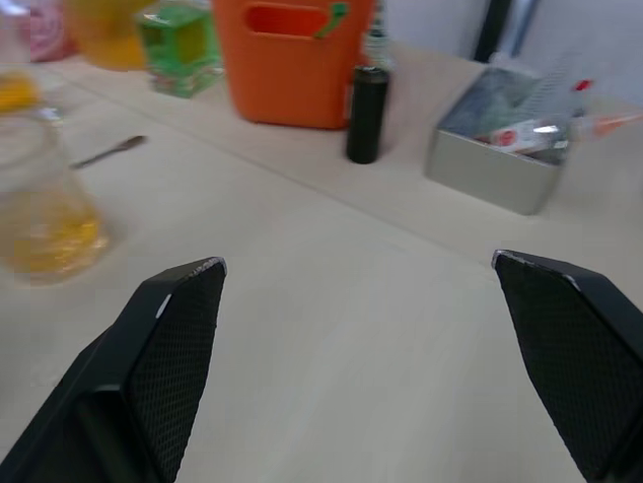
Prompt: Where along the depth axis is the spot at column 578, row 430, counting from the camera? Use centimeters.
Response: That's 7.1 cm.

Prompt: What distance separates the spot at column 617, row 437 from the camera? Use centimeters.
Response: 6.2 cm.

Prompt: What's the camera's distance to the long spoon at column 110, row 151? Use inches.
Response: 16.0 in.

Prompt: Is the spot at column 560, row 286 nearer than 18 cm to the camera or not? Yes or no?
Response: yes

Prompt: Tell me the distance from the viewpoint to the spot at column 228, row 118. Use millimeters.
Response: Close to 466 mm.

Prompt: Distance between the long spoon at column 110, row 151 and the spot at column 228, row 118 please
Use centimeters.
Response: I'd say 13.4 cm.

